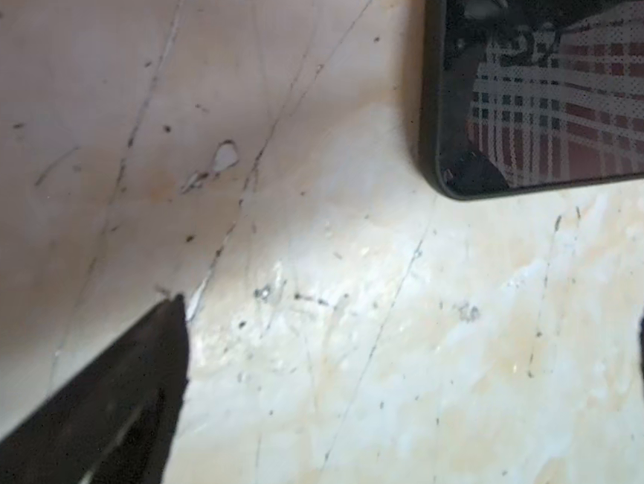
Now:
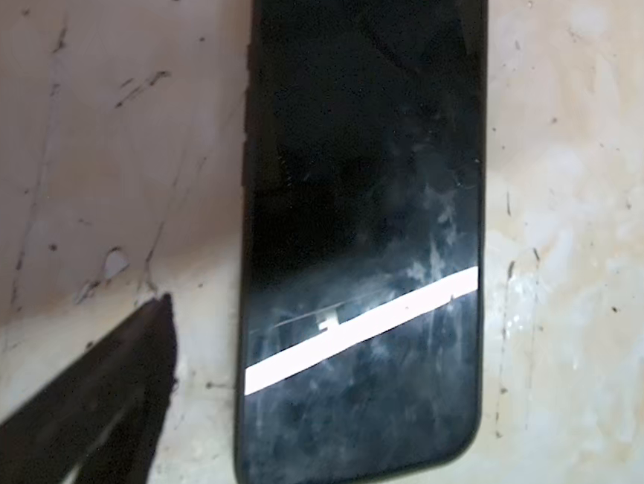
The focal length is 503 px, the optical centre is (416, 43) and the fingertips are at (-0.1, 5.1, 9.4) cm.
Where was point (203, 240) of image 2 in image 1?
[310, 148]
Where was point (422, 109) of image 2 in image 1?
[506, 58]
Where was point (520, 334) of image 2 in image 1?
[557, 284]
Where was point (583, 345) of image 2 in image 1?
[601, 301]
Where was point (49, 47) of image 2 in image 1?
out of view
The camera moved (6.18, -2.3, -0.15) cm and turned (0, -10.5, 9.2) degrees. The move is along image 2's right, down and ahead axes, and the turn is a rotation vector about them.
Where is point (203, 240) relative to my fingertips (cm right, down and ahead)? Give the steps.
Match in image 1: (310, 148)
Lens distortion: small
Corrected for the turn = (310, 148) rotated by (0, 10.5, -9.2) degrees = (421, 154)
Shift in x = 421 - 203 = 218 px
Pixels from centre = 421 - 416 = 5 px
Depth = (focal length * move right - pixels from centre * move ahead) / shift = (503 * 6.18 - 5 * (-0.15)) / 218 = (3108.54 - (-0.75)) / 218 = 3109.29 / 218 = 14.3 cm
Right of the camera ≈ -6.1 cm
Down from the camera ≈ 5.3 cm
From the fingertips = (right, down, depth) - fingertips = (-6.1, 5.3, 14.3) - (-0.1, 5.1, 9.4) = (-6.0, 0.2, 4.9) cm
Would closing now pinch that exact spot? no
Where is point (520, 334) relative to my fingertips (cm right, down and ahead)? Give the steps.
Match in image 1: (557, 284)
Lens distortion: small
Corrected for the turn = (557, 284) rotated by (0, 10.5, -9.2) degrees = (704, 268)
Shift in x = 704 - 520 = 184 px
Pixels from centre = 704 - 416 = 288 px
Depth = (focal length * move right - pixels from centre * move ahead) / shift = (503 * 6.18 - 288 * (-0.15)) / 184 = (3108.54 - (-43.2)) / 184 = 3151.74 / 184 = 17.1 cm
Right of the camera ≈ 3.5 cm
Down from the camera ≈ 9.3 cm
From the fingertips = (right, down, depth) - fingertips = (3.5, 9.3, 17.1) - (-0.1, 5.1, 9.4) = (3.6, 4.2, 7.7) cm
Would closing now pinch that exact spot? no
